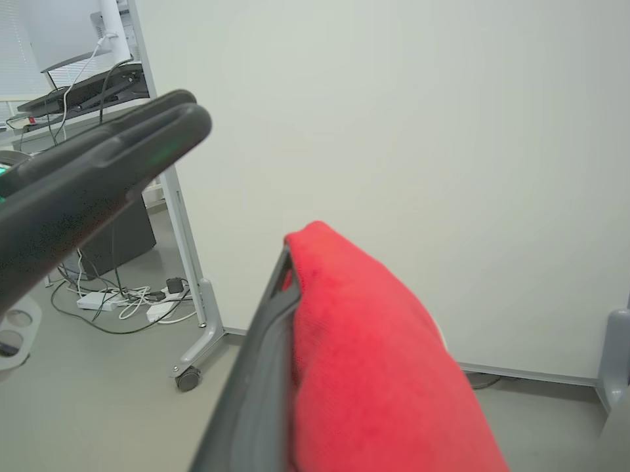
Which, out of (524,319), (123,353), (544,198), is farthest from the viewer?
(123,353)

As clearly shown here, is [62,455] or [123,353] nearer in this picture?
[62,455]

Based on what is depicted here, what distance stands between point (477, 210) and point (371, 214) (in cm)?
20.0

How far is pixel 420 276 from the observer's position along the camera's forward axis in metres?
0.687

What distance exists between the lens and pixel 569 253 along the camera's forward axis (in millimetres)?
565

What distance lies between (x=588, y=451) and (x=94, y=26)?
70.44 inches

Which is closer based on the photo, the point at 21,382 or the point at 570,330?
the point at 570,330

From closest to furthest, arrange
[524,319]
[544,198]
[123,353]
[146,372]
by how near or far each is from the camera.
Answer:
[544,198] < [524,319] < [146,372] < [123,353]

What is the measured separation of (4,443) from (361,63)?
1.220 m

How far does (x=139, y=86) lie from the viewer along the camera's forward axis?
38.66 inches

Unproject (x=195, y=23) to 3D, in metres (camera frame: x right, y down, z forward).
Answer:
(-0.261, -0.462, 0.678)

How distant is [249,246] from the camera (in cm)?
83.9

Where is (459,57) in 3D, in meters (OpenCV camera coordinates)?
(0.238, -0.295, 0.524)

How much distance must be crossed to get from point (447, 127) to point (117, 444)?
980 millimetres

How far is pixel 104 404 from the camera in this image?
0.844 m

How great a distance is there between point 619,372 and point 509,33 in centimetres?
64.8

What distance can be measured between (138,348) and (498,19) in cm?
127.9

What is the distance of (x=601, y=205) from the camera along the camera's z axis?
0.521 metres

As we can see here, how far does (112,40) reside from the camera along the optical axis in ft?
3.500

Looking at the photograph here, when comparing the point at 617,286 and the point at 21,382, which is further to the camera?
the point at 21,382

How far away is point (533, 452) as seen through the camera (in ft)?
1.923

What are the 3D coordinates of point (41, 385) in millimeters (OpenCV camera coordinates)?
(-852, 465, 950)

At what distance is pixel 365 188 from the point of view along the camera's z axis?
665mm
